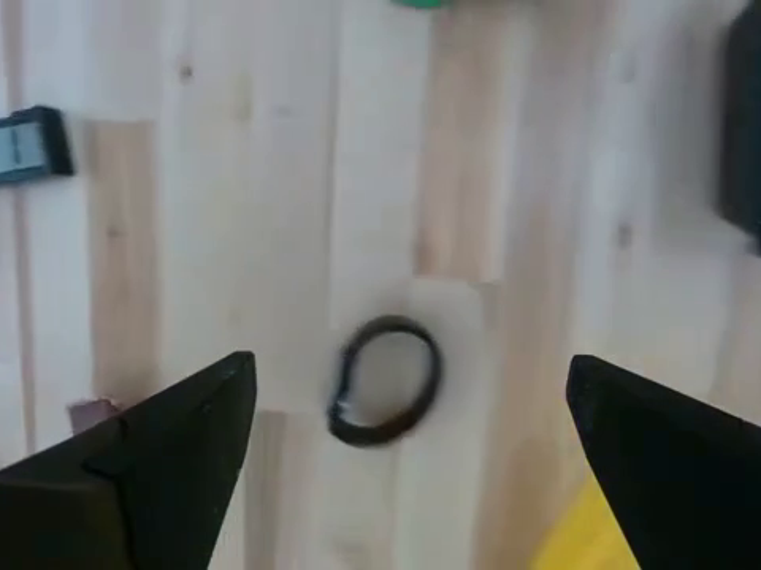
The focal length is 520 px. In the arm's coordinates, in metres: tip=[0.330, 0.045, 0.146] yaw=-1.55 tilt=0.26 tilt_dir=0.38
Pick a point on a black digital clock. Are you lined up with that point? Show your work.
Black digital clock: at (3, 151)
Where the gripper would land: (414, 286)
Gap right in the image ≈ -0.213 m
Gap up in the image ≈ 0.069 m
Image right, in the arm's axes = (cos(yaw), sin(yaw)) = (cos(-1.55), sin(-1.55)) = (0.021, -1.000)
Image up, in the arm's axes = (-sin(yaw), cos(yaw)) = (1.000, 0.021)
Move = gap right · image right + gap up · image up = -0.213 · (0.021, -1.000) + 0.069 · (1.000, 0.021) = (0.065, 0.214) m
New position = tip + move = (0.330, 0.045) + (0.065, 0.214) = (0.395, 0.259) m
Distance to move = √(0.065² + 0.214²) = 0.224 m
Lined up (within 0.02 m)? 0.224 ≥ 0.02, so no
